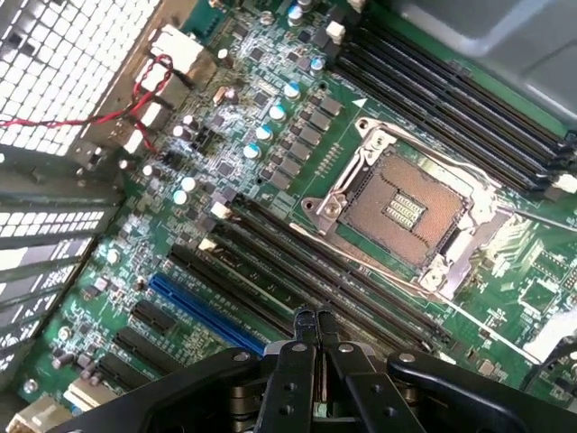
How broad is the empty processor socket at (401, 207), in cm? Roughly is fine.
6 cm
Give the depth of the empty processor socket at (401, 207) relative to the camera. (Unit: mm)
204 mm
